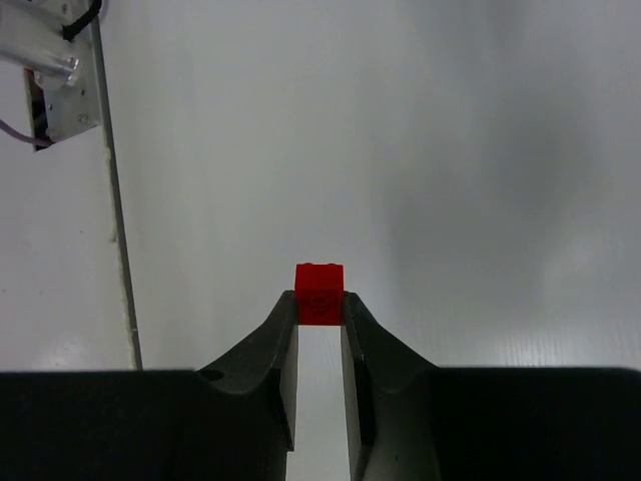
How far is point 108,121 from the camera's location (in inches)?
16.79

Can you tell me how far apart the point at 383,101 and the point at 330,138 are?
0.161 ft

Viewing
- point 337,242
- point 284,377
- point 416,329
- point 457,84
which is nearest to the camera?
point 284,377

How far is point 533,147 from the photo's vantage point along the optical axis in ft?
0.819

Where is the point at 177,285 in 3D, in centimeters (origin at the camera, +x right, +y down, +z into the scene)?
(-14.9, 3.9, 39.0)

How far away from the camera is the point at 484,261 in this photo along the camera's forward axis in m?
0.266

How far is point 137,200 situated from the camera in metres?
0.409

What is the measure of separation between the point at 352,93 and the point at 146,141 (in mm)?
226

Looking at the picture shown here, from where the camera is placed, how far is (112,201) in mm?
421

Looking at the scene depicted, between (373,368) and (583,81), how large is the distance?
24.8 cm

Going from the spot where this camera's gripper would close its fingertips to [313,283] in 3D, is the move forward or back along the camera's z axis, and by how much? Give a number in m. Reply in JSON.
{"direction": "back", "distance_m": 0.019}

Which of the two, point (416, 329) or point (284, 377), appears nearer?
point (284, 377)

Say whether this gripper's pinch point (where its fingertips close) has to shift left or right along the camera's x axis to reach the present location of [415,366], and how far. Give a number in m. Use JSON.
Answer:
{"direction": "right", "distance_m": 0.021}

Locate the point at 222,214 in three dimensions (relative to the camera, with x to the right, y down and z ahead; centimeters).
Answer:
(-9.6, -2.8, 36.0)

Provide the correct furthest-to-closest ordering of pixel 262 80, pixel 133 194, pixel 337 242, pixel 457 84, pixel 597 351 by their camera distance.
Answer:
pixel 133 194
pixel 262 80
pixel 337 242
pixel 457 84
pixel 597 351

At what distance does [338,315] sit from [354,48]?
0.777 feet

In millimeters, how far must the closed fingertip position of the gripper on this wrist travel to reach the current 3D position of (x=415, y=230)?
155

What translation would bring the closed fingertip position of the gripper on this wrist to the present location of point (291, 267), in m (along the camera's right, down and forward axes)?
(-0.027, -0.003, 0.183)

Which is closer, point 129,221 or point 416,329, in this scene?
point 416,329

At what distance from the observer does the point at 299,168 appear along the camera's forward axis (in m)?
0.323

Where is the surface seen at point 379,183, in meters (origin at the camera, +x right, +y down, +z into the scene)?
(0.038, -0.046, 0.295)

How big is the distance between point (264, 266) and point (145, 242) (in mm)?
150

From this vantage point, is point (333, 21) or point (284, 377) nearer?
point (284, 377)

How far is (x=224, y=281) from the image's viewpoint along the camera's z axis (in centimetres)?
36.4

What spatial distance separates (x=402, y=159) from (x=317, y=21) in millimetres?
132

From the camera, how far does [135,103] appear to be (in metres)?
0.403

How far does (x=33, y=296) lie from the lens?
49.4 centimetres
